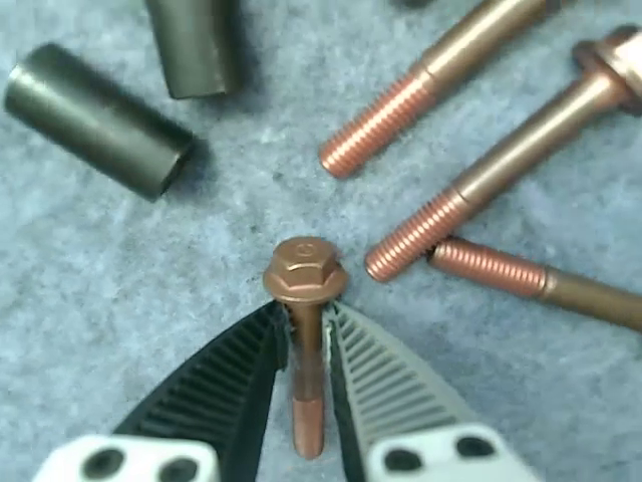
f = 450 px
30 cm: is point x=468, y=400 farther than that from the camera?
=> no
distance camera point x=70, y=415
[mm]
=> The depth is 146 mm.
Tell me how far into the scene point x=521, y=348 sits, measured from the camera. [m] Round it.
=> Close to 0.13 m.
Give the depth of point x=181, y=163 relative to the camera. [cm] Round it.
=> Maybe 10 cm.
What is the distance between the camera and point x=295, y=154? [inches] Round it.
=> It's about 4 in away.
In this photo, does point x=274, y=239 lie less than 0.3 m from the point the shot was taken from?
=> yes
